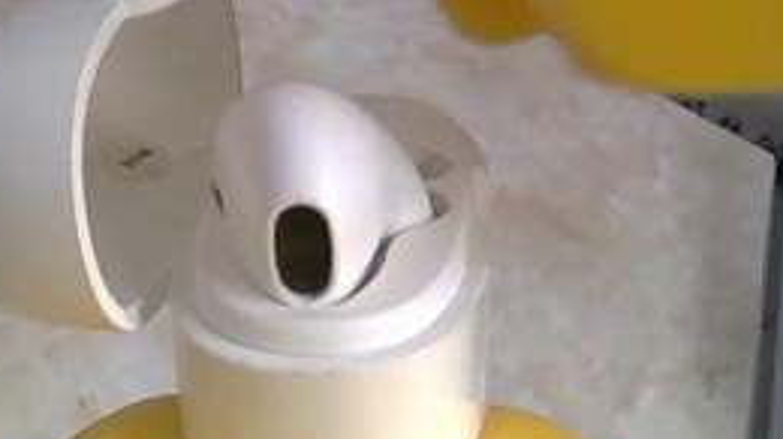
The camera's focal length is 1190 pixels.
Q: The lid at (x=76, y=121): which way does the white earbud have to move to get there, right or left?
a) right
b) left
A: b) left
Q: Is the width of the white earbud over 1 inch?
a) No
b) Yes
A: a) No
